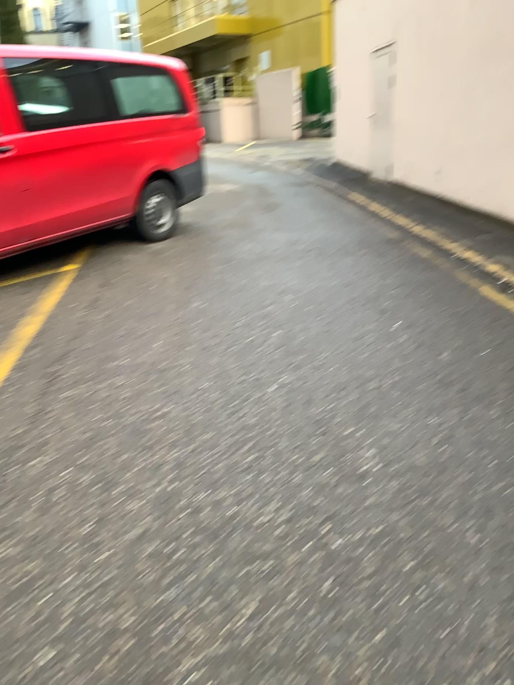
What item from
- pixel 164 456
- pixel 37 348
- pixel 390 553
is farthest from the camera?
pixel 37 348

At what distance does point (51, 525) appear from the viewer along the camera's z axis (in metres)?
2.03

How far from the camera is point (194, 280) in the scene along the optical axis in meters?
4.98

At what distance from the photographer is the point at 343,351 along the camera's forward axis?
3.46 meters

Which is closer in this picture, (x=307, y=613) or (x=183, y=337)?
(x=307, y=613)

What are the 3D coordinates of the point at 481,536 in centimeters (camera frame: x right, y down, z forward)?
(73, 63, 191)

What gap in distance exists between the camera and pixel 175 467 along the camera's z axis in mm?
2362

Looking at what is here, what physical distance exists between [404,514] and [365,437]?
525 millimetres

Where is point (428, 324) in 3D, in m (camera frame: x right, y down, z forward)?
(1.14, -0.12, 3.89)

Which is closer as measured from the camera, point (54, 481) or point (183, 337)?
point (54, 481)

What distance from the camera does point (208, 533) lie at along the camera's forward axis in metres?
1.99

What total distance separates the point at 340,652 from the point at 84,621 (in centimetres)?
71

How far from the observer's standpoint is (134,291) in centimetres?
469

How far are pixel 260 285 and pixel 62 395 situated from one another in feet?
7.28

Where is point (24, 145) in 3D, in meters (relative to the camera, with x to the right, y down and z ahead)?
(-1.88, -1.59, 4.69)

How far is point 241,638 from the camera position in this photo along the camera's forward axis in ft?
5.21

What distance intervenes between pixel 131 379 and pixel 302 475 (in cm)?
124

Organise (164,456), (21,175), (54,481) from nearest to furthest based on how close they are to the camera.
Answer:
(54,481) < (164,456) < (21,175)

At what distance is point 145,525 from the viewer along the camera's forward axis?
2029 mm

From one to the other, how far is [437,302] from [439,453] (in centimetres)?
213

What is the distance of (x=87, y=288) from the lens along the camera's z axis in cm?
474

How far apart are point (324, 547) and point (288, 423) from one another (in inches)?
32.5

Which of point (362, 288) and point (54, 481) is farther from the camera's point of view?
point (362, 288)
